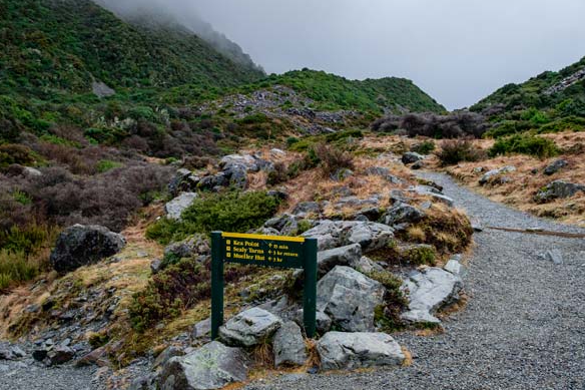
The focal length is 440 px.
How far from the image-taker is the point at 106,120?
29.7m

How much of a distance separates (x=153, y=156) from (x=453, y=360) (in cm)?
2277

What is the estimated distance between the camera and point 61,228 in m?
11.1

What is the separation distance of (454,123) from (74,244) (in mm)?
26594

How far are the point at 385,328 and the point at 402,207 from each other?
3.05 metres

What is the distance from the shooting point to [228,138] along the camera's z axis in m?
32.8

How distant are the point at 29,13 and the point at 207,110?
24.8 m

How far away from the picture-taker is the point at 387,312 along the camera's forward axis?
5.41 meters

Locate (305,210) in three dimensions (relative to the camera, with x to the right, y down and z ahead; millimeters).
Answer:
(254, 311, 9143)

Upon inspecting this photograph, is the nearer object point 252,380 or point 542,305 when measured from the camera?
point 252,380

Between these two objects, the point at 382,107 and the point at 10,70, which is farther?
the point at 382,107

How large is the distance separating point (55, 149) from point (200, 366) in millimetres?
18541

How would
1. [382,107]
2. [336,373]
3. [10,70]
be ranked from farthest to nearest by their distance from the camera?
1. [382,107]
2. [10,70]
3. [336,373]

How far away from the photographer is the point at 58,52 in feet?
146

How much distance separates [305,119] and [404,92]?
3820 cm

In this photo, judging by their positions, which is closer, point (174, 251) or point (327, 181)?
point (174, 251)

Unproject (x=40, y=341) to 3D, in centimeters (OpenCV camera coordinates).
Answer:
(-410, 238, 704)

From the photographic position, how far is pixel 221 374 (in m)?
4.34

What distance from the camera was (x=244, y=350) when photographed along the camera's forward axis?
4742 mm

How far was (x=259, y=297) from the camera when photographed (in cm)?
615

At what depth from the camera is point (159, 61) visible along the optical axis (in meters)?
56.1

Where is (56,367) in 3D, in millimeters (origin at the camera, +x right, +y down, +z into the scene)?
(-3383, 2467, 6206)

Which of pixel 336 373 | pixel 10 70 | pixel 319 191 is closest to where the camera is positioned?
pixel 336 373
